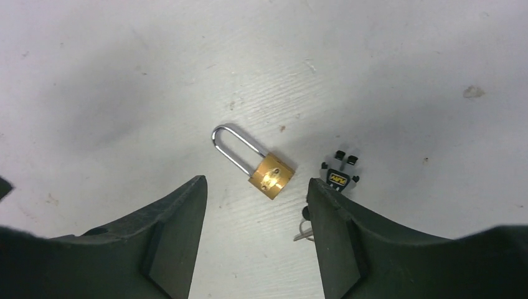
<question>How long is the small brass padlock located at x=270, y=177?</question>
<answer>7.6 cm</answer>
